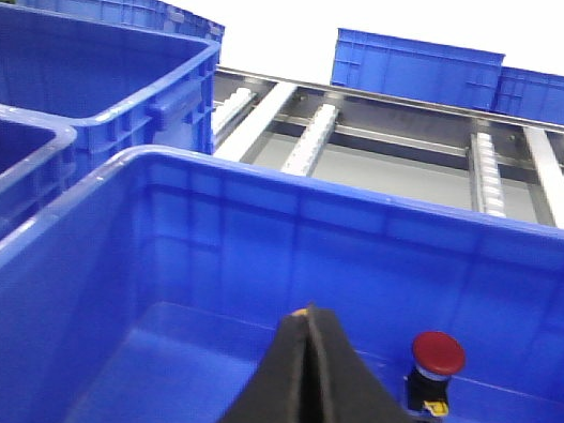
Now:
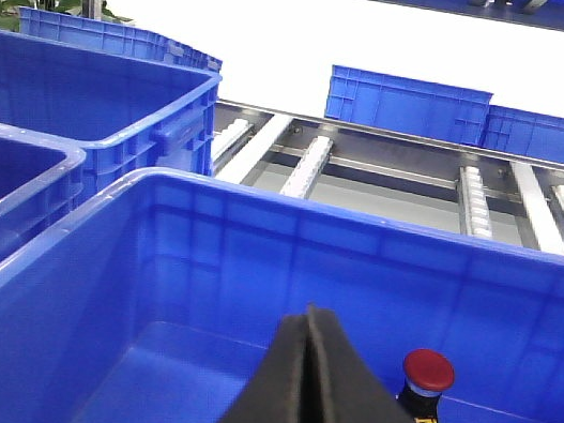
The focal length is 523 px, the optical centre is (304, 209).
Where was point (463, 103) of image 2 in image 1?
[474, 65]
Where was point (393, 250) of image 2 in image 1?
[400, 228]
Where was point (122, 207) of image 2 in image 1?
[115, 188]
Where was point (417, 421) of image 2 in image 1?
[427, 404]
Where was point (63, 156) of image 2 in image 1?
[53, 136]
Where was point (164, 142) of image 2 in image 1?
[161, 117]
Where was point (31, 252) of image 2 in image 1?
[19, 240]
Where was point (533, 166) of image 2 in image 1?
[547, 131]
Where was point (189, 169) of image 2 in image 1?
[188, 144]
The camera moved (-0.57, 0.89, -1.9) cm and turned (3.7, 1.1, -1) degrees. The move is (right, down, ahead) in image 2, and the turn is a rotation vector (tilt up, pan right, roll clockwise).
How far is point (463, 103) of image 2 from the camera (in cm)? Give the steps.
In image 1: (474, 65)
Lens distortion: small
With the camera's turn undone = (474, 65) rotated by (-3.7, -1.1, 1) degrees = (463, 104)
Disparity in y = 104 - 103 = 1 px, too small to triangulate
Depth ≈ 111.4 cm
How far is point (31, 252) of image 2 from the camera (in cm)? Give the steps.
In image 1: (19, 240)
Lens distortion: small
With the camera's turn undone = (19, 240) rotated by (-3.7, -1.1, 1) degrees = (3, 269)
Disparity in x = 3 - 31 = -28 px
Pixels from centre = 3 - 304 = -301 px
Depth = (focal length × move right - pixels from centre × move ahead) / disparity = (523 × (-0.57) - (-301) × (-1.9)) / (-28) = (-298.11 - 571.9) / (-28) = -870.01 / (-28) = 31.1 cm
